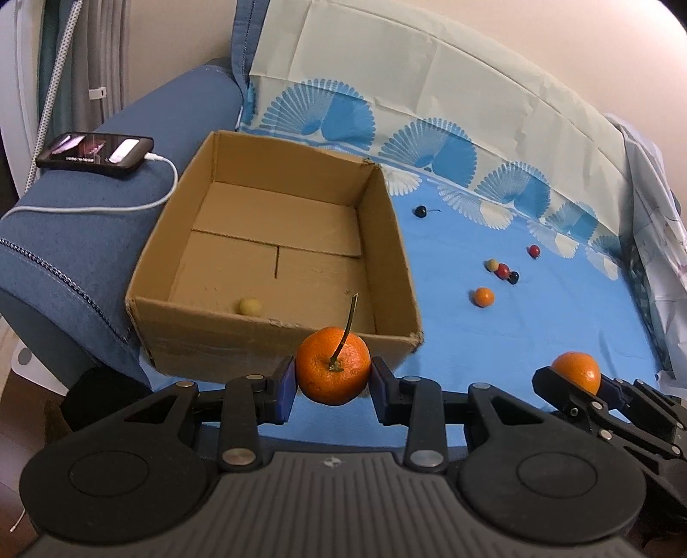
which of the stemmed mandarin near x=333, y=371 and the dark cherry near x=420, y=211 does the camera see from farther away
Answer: The dark cherry
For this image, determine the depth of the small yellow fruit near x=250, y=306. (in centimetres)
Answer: 36.9 centimetres
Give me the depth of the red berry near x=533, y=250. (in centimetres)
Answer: 69.7 centimetres
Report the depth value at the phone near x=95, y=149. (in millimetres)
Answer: 274 millimetres
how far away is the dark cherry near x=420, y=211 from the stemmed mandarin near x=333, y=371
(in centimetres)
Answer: 58.9 centimetres
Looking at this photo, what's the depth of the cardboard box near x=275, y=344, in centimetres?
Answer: 27.9 centimetres
